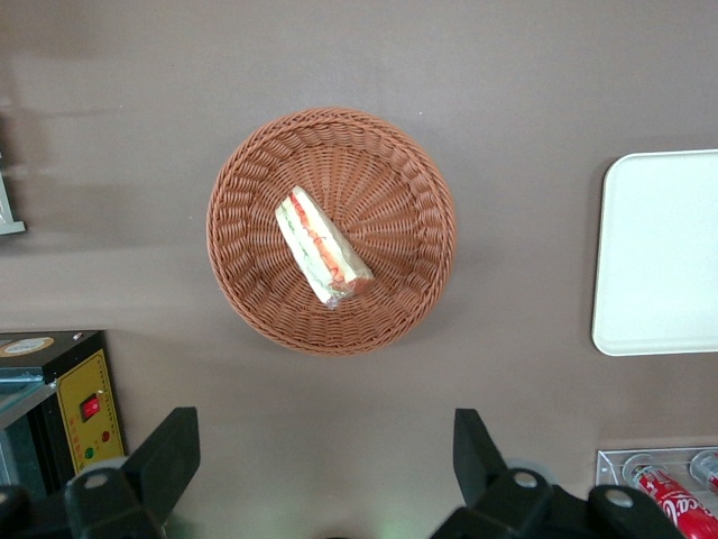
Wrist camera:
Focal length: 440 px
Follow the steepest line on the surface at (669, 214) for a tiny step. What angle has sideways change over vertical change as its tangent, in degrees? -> Approximately 90°
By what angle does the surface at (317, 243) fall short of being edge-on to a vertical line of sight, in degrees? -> Approximately 49°
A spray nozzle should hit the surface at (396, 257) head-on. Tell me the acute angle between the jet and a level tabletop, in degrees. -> Approximately 89°
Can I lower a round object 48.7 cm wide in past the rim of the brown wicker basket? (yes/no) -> No
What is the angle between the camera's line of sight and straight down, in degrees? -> Approximately 13°
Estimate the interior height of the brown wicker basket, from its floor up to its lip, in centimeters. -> Approximately 4.4 cm
